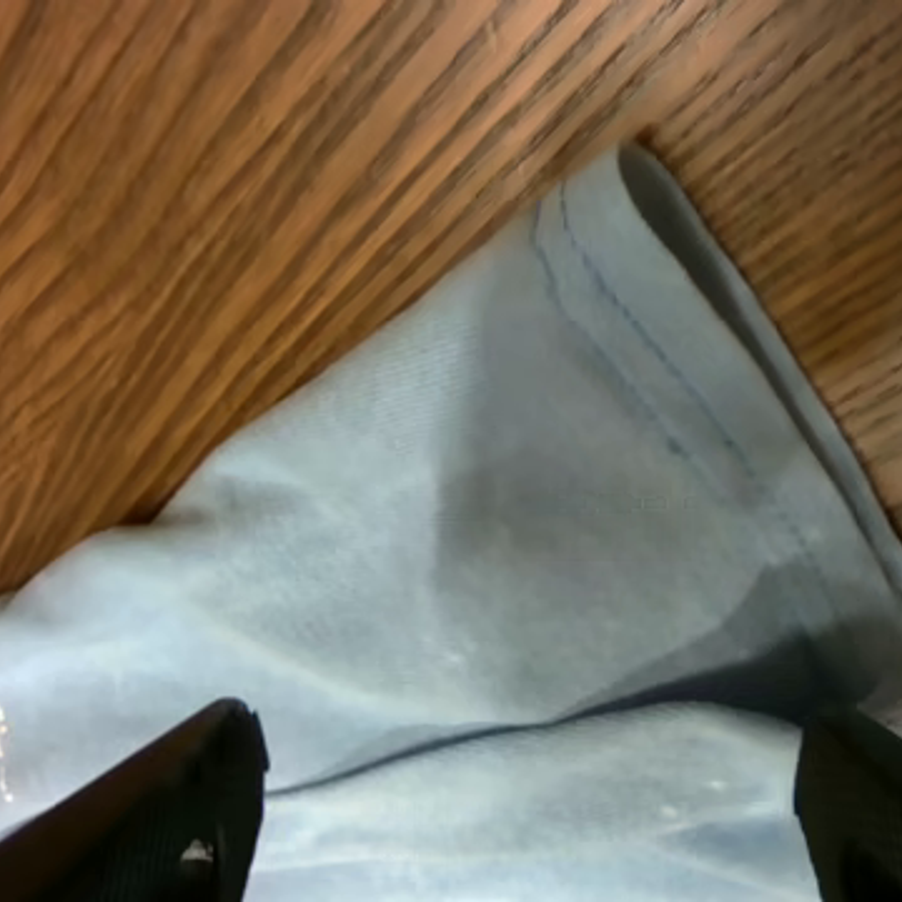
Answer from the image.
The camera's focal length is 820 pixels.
<question>By how much should the gripper move forward to bring its tips level with the cloth at pixel [532, 567]?
[A] 5.3cm [B] 3.1cm [C] 1.8cm</question>
<answer>[A] 5.3cm</answer>
